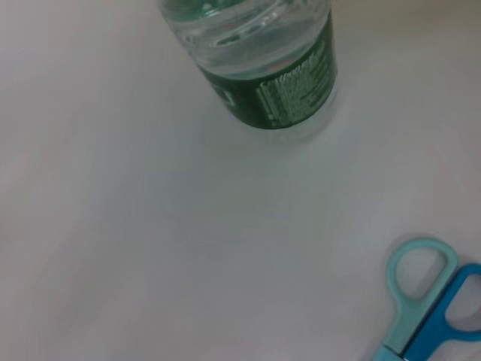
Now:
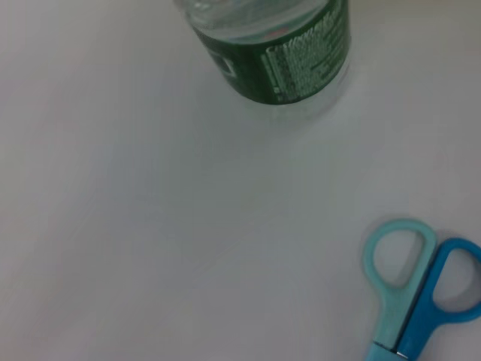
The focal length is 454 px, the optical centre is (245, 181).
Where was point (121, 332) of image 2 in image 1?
[130, 338]
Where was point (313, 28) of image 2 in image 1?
[300, 66]
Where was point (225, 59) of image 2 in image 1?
[225, 91]
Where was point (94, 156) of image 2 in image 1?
[106, 175]
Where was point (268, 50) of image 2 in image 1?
[262, 84]
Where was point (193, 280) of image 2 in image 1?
[196, 288]
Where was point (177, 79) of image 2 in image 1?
[182, 105]
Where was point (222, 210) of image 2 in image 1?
[222, 225]
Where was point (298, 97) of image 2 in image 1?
[290, 122]
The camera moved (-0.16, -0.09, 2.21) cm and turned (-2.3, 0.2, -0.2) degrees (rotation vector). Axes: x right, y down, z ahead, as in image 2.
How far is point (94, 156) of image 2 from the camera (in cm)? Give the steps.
Same point in image 1: (106, 175)
Lens distortion: small
Without the rotation = (106, 175) rotated by (2.3, -0.2, 0.2) degrees = (104, 156)
Shift in x = 104 - 94 = 10 px
Pixels from centre = 104 - 245 = -141 px
Depth = (focal length * move right - pixels from centre * move ahead) / shift = (454 * (-0.16) - (-141) * 2.21) / 10 = (-72.64 - (-311.61)) / 10 = 238.97 / 10 = 23.9 cm
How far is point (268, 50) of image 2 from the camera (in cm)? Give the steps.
Same point in image 1: (262, 84)
Lens distortion: small
Without the rotation = (262, 84) rotated by (2.3, -0.2, 0.2) degrees = (261, 65)
Shift in y = 65 - 50 = 15 px
Pixels from centre = 65 - 181 = -116 px
Depth = (focal length * move down - pixels from centre * move ahead) / shift = (454 * (-0.09) - (-116) * 2.21) / 15 = (-40.86 - (-256.36)) / 15 = 215.5 / 15 = 14.4 cm
